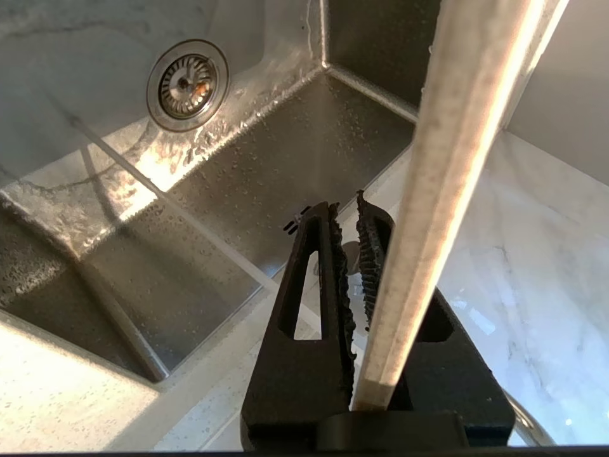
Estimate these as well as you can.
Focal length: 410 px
Point (x=206, y=301) and point (x=569, y=238): which is further from the camera?

Point (x=569, y=238)

What's farther from the viewpoint: point (x=192, y=125) or point (x=200, y=23)?

Point (x=192, y=125)

Tell me if point (x=277, y=183) is beyond 30 cm from the camera. (Y/N)

Y

Which lies at the greater depth: point (x=245, y=286) or point (x=342, y=171)?

Point (x=342, y=171)

